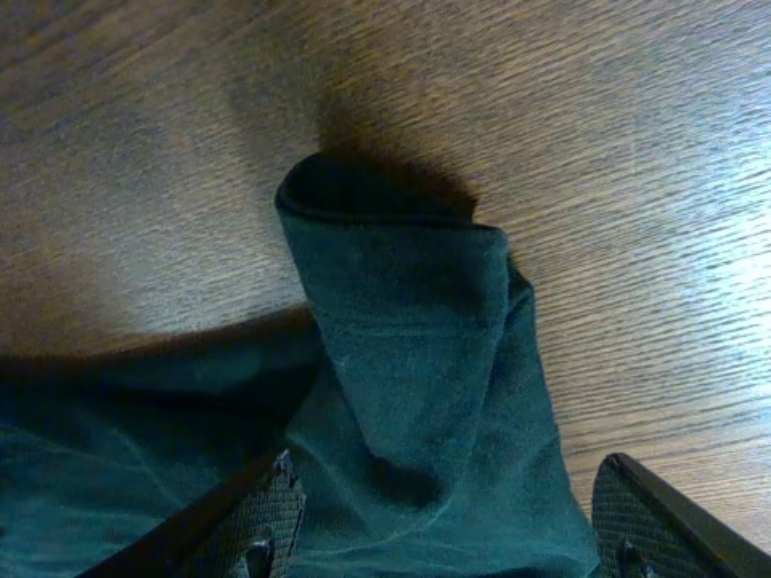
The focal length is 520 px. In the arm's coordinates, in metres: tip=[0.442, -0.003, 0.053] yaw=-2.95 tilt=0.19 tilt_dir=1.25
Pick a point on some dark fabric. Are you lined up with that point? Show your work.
Dark fabric: at (77, 455)
Where the gripper would land: (459, 364)
Gap right in the image ≈ -0.151 m
Gap up in the image ≈ -0.088 m
Image right, in the arm's axes = (cos(yaw), sin(yaw)) = (cos(-2.95), sin(-2.95)) = (-0.982, -0.190)
Image up, in the arm's axes = (-sin(yaw), cos(yaw)) = (0.190, -0.982)
Move = gap right · image right + gap up · image up = -0.151 · (-0.982, -0.190) + (-0.088) · (0.190, -0.982) = (0.132, 0.115) m
Goal = tip + move = (0.442, -0.003) + (0.132, 0.115) = (0.574, 0.112) m
Distance to move = √(0.132² + 0.115²) = 0.175 m
Lined up (within 0.02 m)? 0.175 ≥ 0.02, so no
